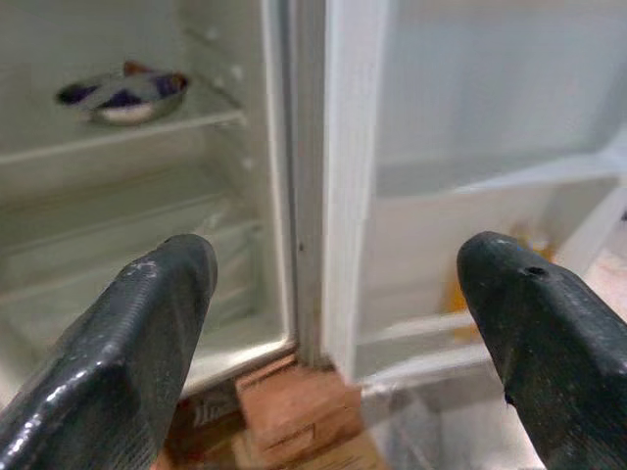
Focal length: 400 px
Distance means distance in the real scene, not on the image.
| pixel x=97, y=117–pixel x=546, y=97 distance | 21.0 inches |
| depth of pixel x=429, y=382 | 37.7 inches |
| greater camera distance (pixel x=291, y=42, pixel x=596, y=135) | Pixel x=596, y=135 |
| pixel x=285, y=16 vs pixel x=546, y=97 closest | Pixel x=285, y=16 |
